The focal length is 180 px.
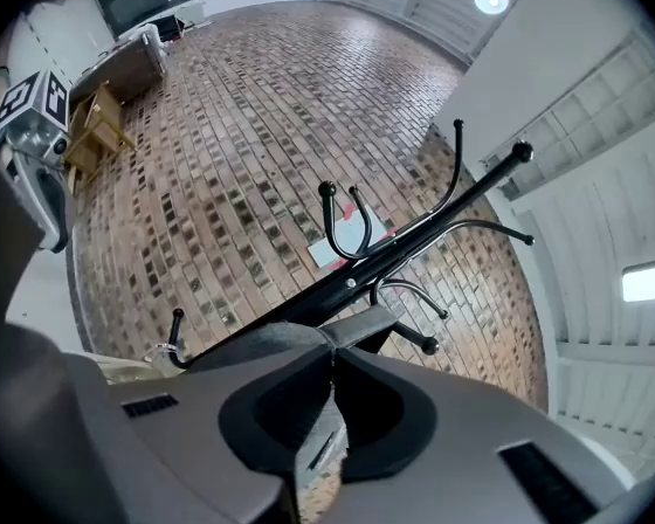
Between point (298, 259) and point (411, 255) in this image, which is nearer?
point (411, 255)

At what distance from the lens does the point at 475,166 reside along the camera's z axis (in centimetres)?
80.6

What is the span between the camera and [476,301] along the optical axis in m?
0.668

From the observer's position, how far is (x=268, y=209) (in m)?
0.650

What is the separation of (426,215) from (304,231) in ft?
1.513

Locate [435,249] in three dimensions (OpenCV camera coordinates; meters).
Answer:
(0.471, -0.054, 0.689)

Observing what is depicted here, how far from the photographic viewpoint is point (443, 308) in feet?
2.128

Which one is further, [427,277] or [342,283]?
[427,277]

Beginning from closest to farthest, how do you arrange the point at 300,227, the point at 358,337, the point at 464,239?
the point at 358,337, the point at 300,227, the point at 464,239

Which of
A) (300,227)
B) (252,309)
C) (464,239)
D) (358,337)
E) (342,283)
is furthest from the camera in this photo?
(464,239)

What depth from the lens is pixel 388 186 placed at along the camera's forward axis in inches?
28.21

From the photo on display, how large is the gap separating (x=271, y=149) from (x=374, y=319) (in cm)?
82.1

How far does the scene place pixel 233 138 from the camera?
2.252 feet

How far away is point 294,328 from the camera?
13.3 cm

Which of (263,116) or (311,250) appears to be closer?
(311,250)

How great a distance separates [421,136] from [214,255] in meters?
1.197

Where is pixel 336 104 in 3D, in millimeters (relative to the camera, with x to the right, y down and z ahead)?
(36, -866, 779)

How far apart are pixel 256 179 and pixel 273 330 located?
711mm

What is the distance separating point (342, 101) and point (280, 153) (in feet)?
1.731

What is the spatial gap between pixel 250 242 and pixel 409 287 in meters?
0.557

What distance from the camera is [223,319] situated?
571 millimetres

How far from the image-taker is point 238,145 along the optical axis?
0.683 meters

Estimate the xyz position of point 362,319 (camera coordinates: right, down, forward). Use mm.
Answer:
(35, 59, 171)
